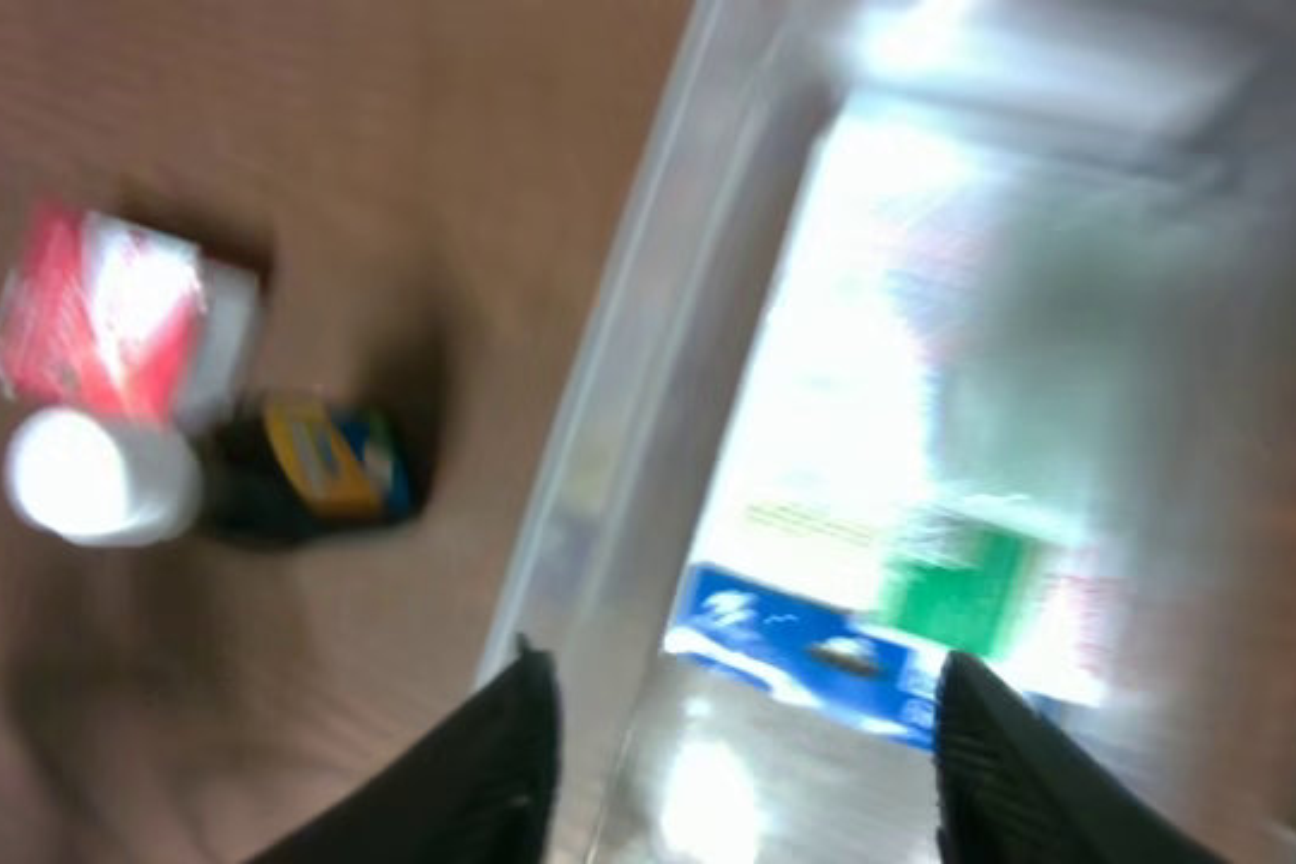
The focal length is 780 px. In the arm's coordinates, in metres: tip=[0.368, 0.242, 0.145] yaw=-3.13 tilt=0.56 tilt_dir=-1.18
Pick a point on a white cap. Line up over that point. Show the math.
White cap: at (106, 483)
Going straight down, the gripper lands at: (849, 593)
Error right in the image ≈ -0.159 m
Error up in the image ≈ 0.029 m
Image right, in the arm's axes = (cos(yaw), sin(yaw)) = (cos(-3.13), sin(-3.13)) = (-1.000, -0.012)
Image up, in the arm's axes = (-sin(yaw), cos(yaw)) = (0.012, -1.000)
Move = error right * image right + error up * image up = -0.159 * (-1.000, -0.012) + 0.029 * (0.012, -1.000) = (0.159, -0.027) m
Goal = tip + move = (0.368, 0.242) + (0.159, -0.027) = (0.527, 0.215) m
Length of the move = sqrt(0.159^2 + (-0.027)^2) = 0.161 m
Lined up to begin with (within 0.02 m)? 0.161 >= 0.02, so no
